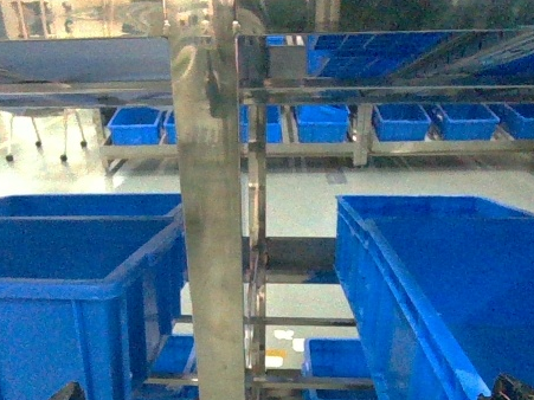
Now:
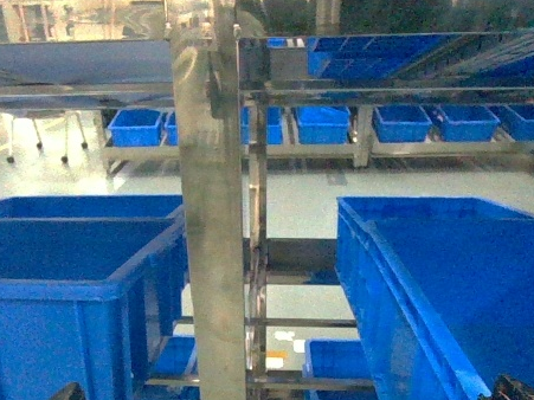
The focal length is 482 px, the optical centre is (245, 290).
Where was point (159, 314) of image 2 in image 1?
[158, 313]
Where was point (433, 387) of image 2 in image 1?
[433, 386]
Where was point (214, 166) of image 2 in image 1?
[213, 164]
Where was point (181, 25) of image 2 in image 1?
[180, 22]
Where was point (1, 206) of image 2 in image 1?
[0, 205]
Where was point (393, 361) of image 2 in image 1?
[392, 360]
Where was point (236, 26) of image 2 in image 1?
[235, 23]
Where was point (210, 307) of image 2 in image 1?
[209, 305]
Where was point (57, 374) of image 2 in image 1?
[56, 373]
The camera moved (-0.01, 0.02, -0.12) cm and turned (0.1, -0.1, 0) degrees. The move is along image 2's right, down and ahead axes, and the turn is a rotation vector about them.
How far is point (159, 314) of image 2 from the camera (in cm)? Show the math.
In image 1: (158, 313)
Lens distortion: small
Corrected for the turn = (158, 313) rotated by (-0.1, 0.1, 0) degrees = (159, 314)
Parallax in x = 159 - 159 = 0 px, too small to triangulate
Depth by eye ~ 63.8 cm
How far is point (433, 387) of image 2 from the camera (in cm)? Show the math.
In image 1: (433, 386)
Lens distortion: small
Corrected for the turn = (433, 386) rotated by (-0.1, 0.1, 0) degrees = (434, 387)
Parallax in x = 434 - 433 = 1 px, too small to triangulate
Depth by eye ~ 36.0 cm
